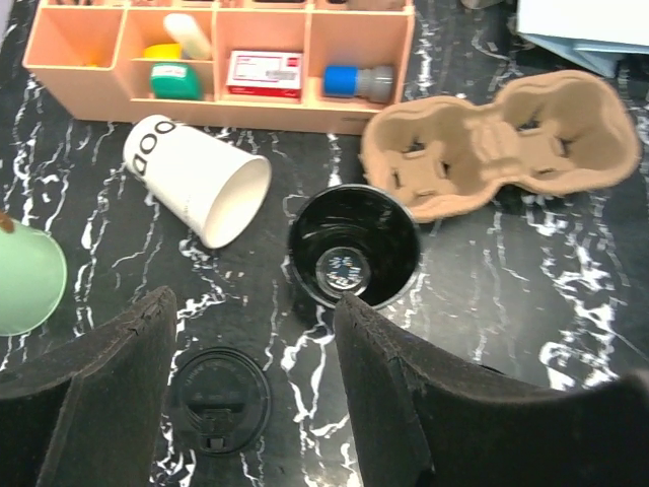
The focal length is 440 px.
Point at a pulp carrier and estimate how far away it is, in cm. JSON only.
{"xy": [498, 141], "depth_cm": 35.6}
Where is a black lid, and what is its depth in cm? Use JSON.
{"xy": [219, 398], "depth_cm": 36.6}
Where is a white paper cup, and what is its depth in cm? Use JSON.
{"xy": [194, 181], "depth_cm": 34.5}
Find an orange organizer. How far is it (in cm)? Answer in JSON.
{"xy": [219, 51], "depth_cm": 38.9}
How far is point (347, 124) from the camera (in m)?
0.406
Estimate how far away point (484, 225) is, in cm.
39.0
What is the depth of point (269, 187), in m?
0.420
